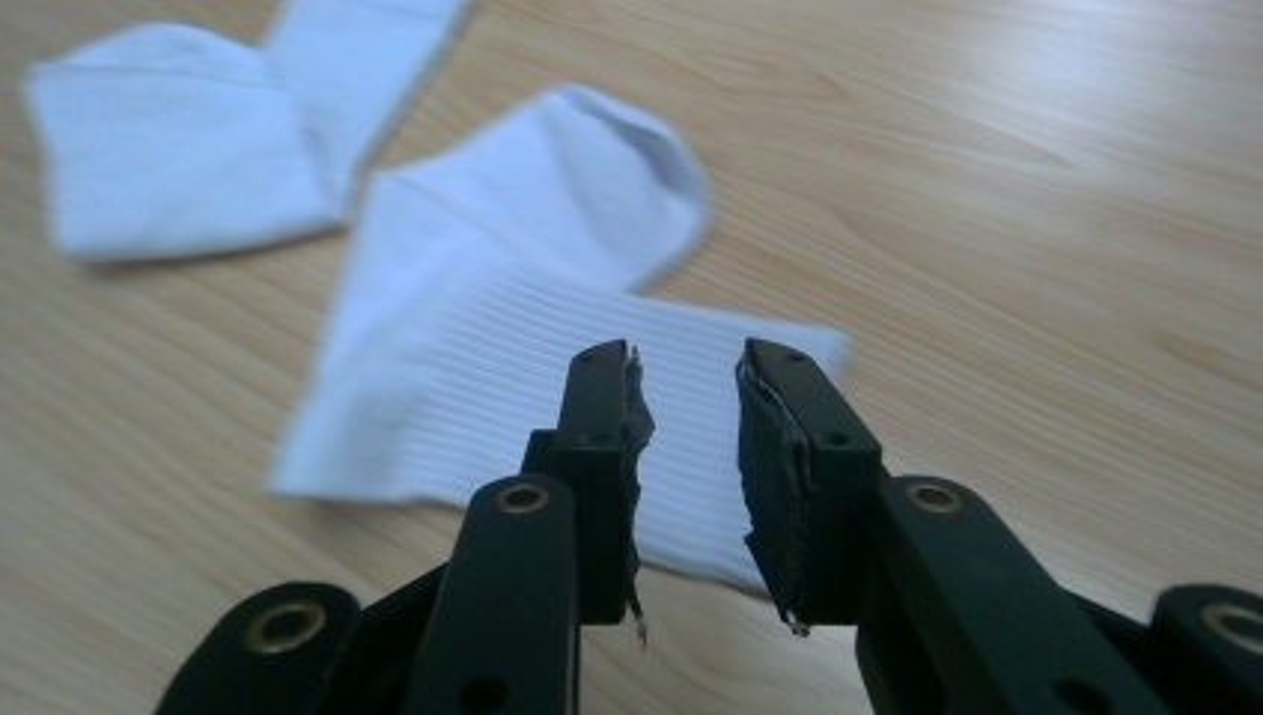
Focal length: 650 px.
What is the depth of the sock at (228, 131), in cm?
22.9
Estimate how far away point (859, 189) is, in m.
0.205
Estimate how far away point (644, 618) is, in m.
0.154
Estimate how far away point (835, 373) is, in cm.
17.8
